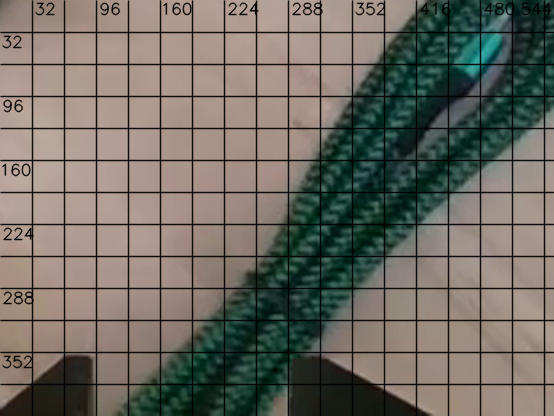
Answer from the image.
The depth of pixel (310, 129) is 17.4 centimeters.
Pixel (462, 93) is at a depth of 17.1 centimeters.
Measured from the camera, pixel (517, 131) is 17.2 centimeters away.
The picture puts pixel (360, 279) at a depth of 16.7 centimeters.
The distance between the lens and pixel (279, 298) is 16.2 centimeters.
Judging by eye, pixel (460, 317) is 17.5 centimeters from the camera.
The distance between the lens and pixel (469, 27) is 17.0 centimeters.
